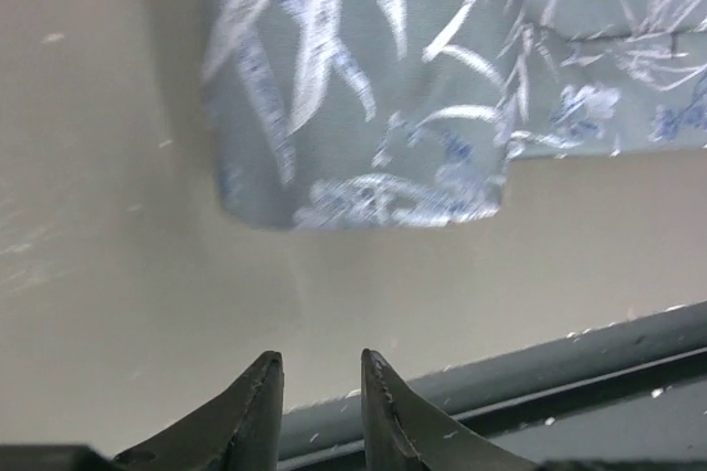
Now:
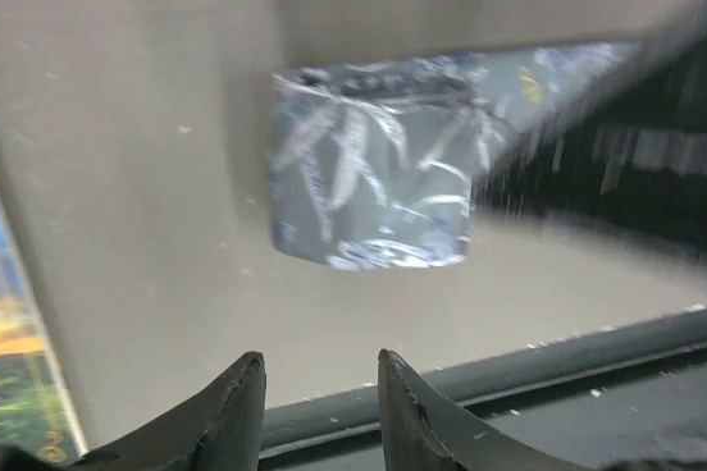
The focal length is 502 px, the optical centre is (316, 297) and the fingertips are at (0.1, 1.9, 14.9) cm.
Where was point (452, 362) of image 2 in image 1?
[468, 359]
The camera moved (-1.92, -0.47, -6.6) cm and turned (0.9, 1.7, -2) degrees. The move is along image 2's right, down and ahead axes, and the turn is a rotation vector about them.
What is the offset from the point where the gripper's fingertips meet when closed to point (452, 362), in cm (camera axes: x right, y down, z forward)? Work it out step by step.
Match in image 1: (468, 359)
Lens distortion: small
With the camera's turn undone = (468, 359) rotated by (-0.9, -1.7, 2) degrees = (450, 371)
Parallax in y = 371 − 362 = 9 px, too small to triangulate
Depth ≈ 27.6 cm
Right of the camera = (x − centre x) × depth / focal length = (452 − 316) × 27.6 / 502 = 7.5 cm
Down from the camera = (y − centre y) × depth / focal length = (362 − 297) × 27.6 / 502 = 3.6 cm
From the fingertips = (right, down, depth) − fingertips = (7.5, 3.6, 27.6) − (0.1, 1.9, 14.9) = (7.4, 1.7, 12.7) cm
Would closing now pinch that exact spot? no
